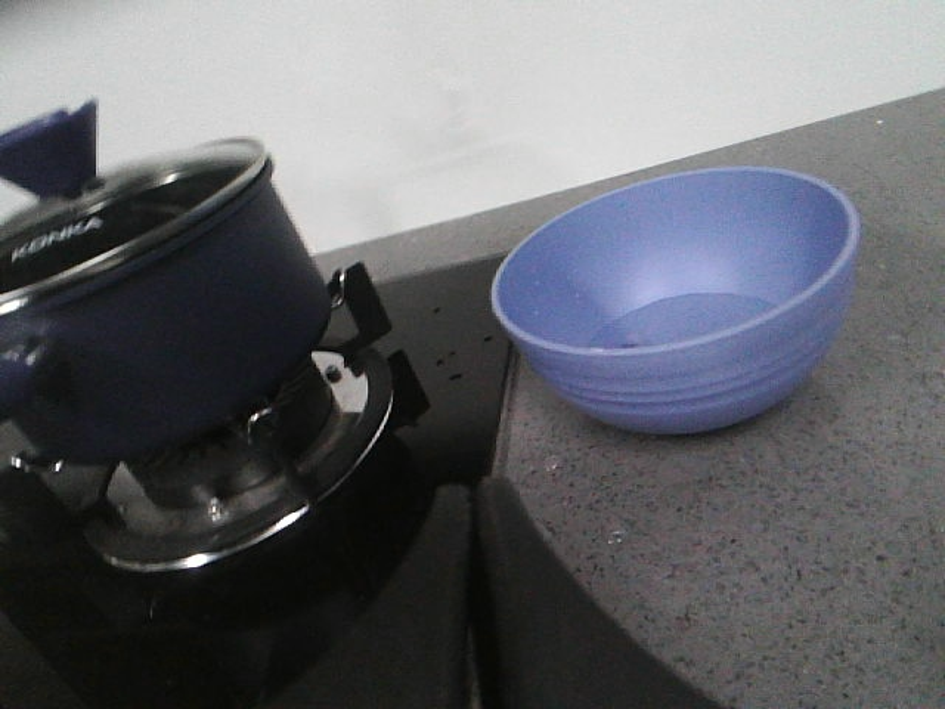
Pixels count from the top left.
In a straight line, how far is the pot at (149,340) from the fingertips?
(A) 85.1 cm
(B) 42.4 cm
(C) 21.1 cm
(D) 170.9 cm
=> (C) 21.1 cm
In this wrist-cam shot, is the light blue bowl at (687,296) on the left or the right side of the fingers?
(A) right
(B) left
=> (A) right
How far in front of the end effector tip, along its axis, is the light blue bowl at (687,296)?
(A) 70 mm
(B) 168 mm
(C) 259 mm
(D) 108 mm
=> (C) 259 mm
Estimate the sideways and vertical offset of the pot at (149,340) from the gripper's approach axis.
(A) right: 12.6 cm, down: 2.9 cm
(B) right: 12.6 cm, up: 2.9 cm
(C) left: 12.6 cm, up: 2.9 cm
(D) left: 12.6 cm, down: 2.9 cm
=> (D) left: 12.6 cm, down: 2.9 cm
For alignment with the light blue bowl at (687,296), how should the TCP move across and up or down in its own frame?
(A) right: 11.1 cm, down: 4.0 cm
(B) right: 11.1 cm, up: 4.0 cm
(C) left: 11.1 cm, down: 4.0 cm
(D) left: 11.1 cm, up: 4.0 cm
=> (A) right: 11.1 cm, down: 4.0 cm
